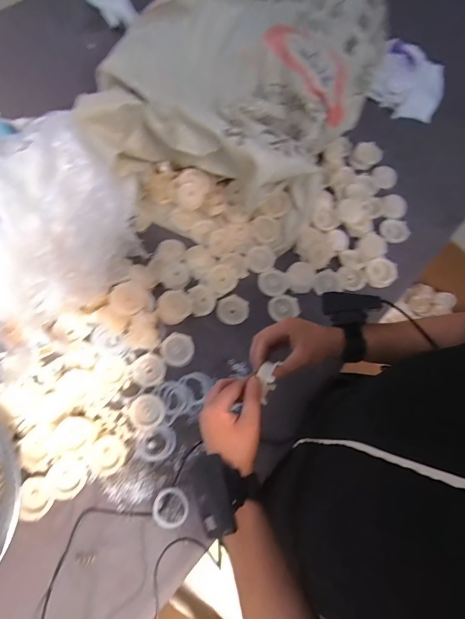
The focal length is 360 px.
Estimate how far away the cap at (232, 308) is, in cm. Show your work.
Edge pixels: (215, 309), (249, 309)
Real size ≈ 6.1 cm
Size in the image = 249 − 215 = 34 px
Distance = focal length × real size / size in the image = 360 × 6.1 / 34 = 64.6 cm
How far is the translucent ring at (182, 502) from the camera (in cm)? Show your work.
Edge pixels: (170, 486), (170, 529)
Real size ≈ 6.5 cm
Size in the image = 529 − 486 = 43 px
Distance = focal length × real size / size in the image = 360 × 6.5 / 43 = 54.4 cm
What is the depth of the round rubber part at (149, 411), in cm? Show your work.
Edge pixels: (127, 412), (165, 412)
Real size ≈ 6.2 cm
Size in the image = 165 − 127 = 38 px
Distance = focal length × real size / size in the image = 360 × 6.2 / 38 = 58.7 cm
